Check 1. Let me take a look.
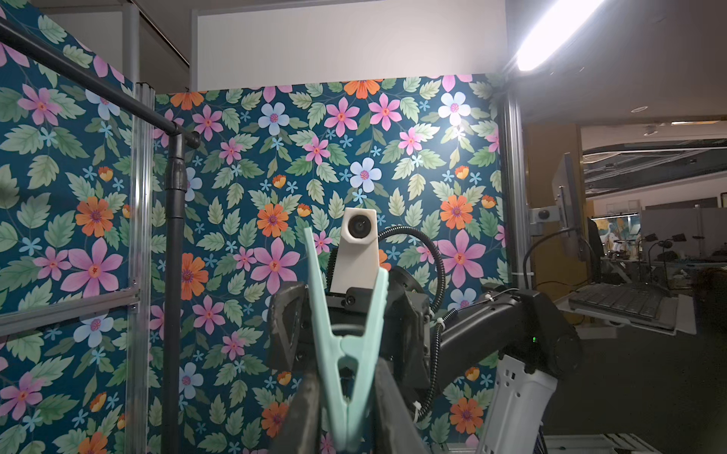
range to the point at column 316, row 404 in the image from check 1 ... 6.7 cm.
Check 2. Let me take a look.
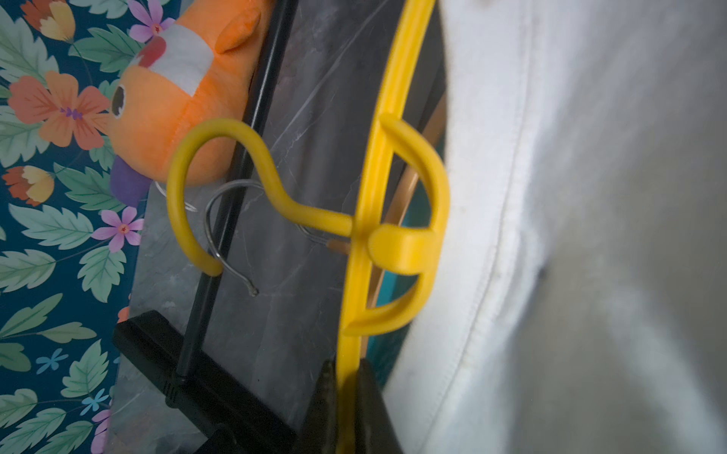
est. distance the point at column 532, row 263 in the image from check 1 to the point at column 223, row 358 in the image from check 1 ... 86.6 cm.
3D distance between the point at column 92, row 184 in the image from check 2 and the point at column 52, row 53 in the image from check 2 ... 13.0 cm.
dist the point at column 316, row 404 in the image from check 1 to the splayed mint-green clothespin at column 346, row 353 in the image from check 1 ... 1.9 cm.
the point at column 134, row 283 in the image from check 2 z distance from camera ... 35.7 cm.
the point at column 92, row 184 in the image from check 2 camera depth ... 31.2 cm.
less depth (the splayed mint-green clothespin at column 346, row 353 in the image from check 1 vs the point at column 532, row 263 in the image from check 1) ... The splayed mint-green clothespin at column 346, row 353 in the image from check 1.
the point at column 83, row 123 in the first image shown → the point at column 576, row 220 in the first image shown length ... 109.3 cm.
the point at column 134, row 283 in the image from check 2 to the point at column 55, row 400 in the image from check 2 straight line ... 16.7 cm.
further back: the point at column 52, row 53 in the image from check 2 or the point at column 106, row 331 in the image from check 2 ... The point at column 106, row 331 in the image from check 2.
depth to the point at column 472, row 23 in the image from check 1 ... 75.0 cm.
